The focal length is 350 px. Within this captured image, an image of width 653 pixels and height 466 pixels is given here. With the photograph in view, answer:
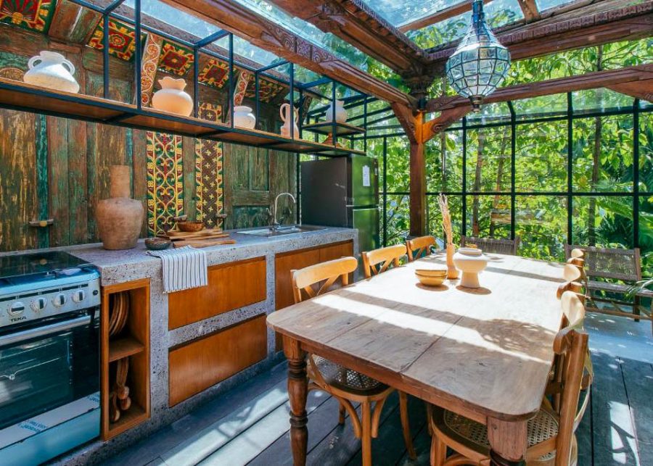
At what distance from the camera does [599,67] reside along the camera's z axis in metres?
4.34

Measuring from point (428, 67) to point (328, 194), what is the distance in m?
1.67

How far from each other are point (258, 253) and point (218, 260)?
343 millimetres

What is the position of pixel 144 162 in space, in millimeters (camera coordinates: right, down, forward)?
(-1435, -556, 2793)

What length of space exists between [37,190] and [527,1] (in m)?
3.82

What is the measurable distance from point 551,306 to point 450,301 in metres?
0.46

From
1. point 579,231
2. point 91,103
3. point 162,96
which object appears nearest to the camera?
point 91,103

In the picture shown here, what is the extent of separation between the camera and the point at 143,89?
111 inches

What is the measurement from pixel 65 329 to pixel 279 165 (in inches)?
109

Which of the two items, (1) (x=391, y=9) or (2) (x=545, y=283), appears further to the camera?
(1) (x=391, y=9)

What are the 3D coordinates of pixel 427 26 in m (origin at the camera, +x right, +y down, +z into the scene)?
(0.96, -1.96, 3.36)

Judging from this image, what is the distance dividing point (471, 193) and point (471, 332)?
3.20m

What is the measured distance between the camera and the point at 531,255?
520 cm

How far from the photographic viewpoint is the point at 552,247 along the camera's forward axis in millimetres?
5098

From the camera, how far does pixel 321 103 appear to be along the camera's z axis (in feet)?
14.2

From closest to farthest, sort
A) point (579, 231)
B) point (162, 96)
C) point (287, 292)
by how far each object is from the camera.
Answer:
1. point (162, 96)
2. point (287, 292)
3. point (579, 231)

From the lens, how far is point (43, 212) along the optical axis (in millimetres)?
2332

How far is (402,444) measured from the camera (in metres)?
1.79

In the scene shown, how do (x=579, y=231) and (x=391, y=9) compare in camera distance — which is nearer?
(x=391, y=9)

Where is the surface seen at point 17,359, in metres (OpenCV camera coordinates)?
(-1.26, 0.51, 1.44)

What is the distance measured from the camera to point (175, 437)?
6.26 ft

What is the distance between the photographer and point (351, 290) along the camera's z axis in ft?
6.20

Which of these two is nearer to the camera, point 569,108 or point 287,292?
point 287,292
